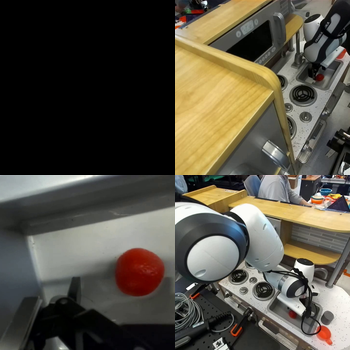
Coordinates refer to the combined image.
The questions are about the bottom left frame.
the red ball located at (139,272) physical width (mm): 45
